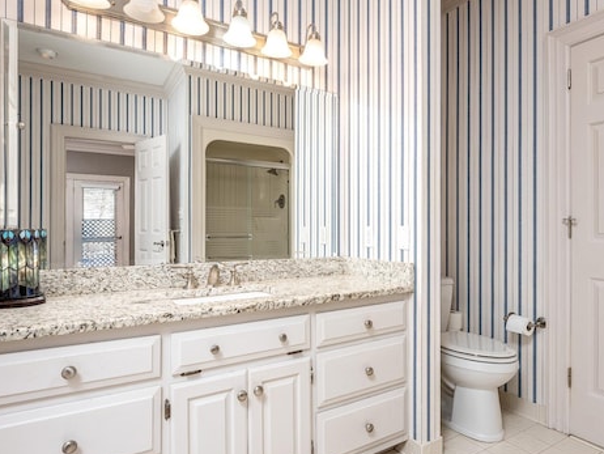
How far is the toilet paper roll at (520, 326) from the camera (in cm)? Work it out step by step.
Edge pixels: (505, 321), (535, 328)
True size ≈ 17.8 cm
Size in pixels = √((535 − 505)² + (328 − 321)²) = 31 px
Focal length ≈ 400 px
Depth = focal length × true size ÷ size in pixels = 400 × 17.8 ÷ 31 = 229.7 cm
